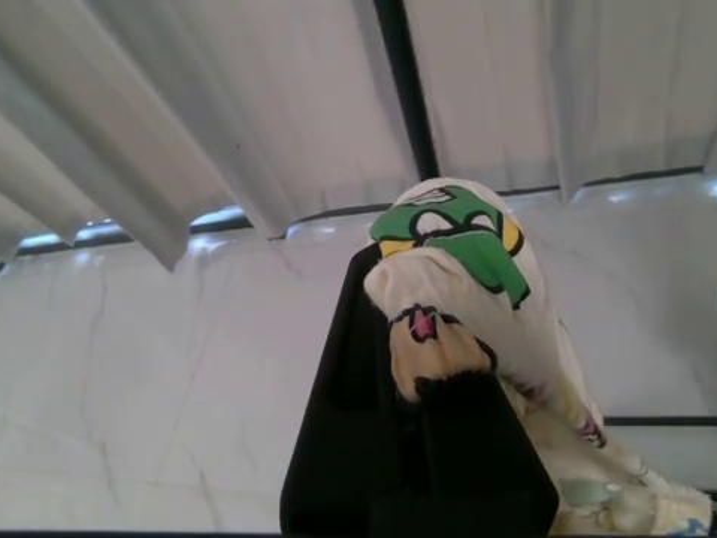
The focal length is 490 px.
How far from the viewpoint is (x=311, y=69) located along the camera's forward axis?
1.13 metres

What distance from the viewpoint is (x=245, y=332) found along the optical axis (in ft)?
4.86

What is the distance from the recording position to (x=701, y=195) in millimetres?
1312

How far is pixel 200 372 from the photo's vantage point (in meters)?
1.44

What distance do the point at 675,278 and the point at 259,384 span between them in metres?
1.12

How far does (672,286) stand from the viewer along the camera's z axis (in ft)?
3.92

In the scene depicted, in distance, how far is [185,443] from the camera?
1.32 metres

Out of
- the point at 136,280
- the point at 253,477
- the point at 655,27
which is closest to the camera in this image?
the point at 655,27

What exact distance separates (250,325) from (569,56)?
110.9cm

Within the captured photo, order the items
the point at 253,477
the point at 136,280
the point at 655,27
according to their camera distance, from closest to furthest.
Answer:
the point at 655,27 < the point at 253,477 < the point at 136,280

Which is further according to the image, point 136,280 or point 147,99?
point 136,280

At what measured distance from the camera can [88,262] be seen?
6.134ft

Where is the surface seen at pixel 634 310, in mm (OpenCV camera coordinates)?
(673, 100, 1190)

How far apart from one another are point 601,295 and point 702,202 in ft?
1.29

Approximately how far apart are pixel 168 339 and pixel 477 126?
1137 millimetres

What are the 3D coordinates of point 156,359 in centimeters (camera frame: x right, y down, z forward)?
(-64.0, 28.7, 151.9)

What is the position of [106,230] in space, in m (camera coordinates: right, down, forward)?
(-0.965, -0.147, 1.836)

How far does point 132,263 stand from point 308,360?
0.88 m

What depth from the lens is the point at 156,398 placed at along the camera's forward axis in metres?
1.43

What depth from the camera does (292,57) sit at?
3.624ft

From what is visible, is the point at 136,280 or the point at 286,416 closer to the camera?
the point at 286,416

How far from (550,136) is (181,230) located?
112.3 cm
